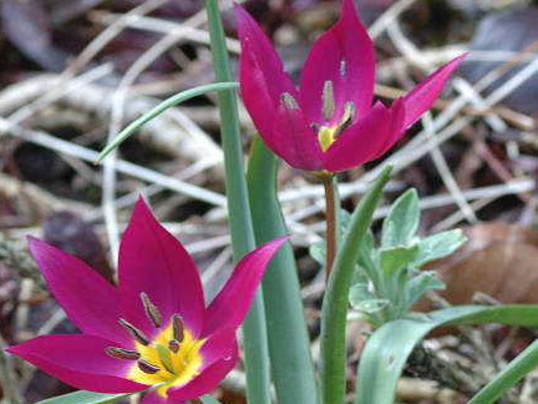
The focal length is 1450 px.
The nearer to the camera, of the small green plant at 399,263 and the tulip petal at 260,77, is the tulip petal.
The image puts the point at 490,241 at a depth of 57.4 centimeters.
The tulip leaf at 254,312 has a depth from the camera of 39.1 centimeters.
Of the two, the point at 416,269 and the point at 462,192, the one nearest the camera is the point at 416,269.
